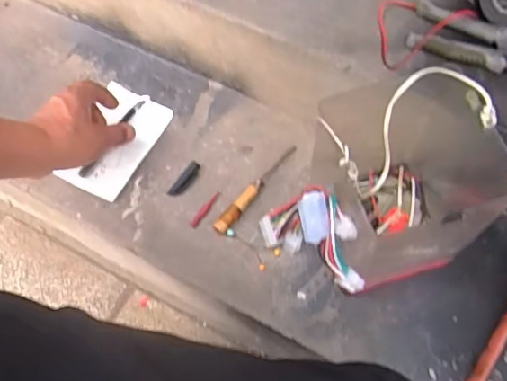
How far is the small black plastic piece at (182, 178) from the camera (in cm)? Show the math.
Opposite edges: (197, 162), (172, 196)
Actual size across the line of sight ≈ 5.2 cm
Size in pixels = sqrt((197 - 172)^2 + (196 - 162)^2) = 42 px
Focal length ≈ 520 px
Depth = focal length * actual size / size in pixels = 520 * 5.2 / 42 = 64.4 cm
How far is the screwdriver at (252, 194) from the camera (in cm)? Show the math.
Opposite edges: (293, 145), (216, 232)
Actual size across the line of sight ≈ 14.1 cm
Size in pixels = sqrt((293 - 216)^2 + (232 - 145)^2) = 116 px
Depth = focal length * actual size / size in pixels = 520 * 14.1 / 116 = 63.2 cm
